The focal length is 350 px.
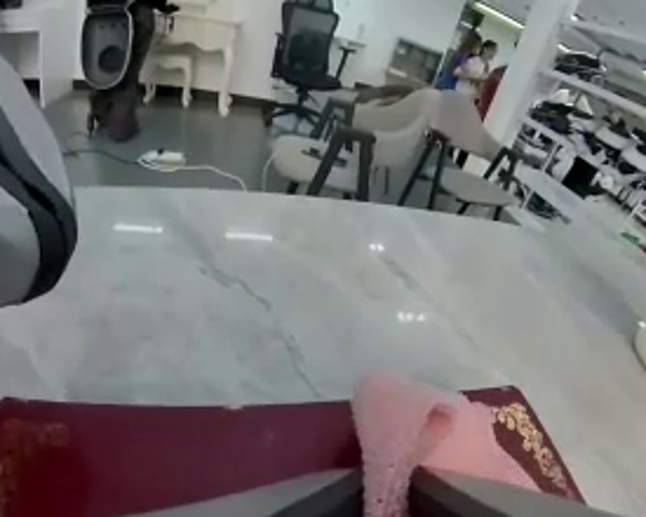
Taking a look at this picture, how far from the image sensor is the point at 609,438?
0.181 m

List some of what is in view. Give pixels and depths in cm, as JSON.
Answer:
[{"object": "maroon book", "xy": [175, 459], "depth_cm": 10.4}, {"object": "pink cloth", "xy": [398, 426], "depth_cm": 9.2}]

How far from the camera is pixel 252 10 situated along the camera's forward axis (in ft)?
9.132

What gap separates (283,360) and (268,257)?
99mm

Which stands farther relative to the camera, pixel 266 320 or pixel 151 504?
pixel 266 320

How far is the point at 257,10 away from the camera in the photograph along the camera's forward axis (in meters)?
2.793

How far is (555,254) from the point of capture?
41.1 cm

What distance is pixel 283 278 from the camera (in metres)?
0.260

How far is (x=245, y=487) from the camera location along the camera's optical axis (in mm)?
101

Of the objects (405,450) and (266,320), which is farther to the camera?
(266,320)

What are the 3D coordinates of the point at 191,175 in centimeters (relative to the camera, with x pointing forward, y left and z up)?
(203.3, 76.0, 48.0)

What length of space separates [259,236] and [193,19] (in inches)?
124.76

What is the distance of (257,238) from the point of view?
29.5 cm

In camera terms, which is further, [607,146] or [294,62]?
[294,62]

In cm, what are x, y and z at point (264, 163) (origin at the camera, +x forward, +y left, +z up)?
(235.4, 39.4, 62.7)

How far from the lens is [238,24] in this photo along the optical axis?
9.043ft

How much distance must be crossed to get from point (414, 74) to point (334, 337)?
5.150m

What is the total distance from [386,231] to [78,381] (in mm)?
281
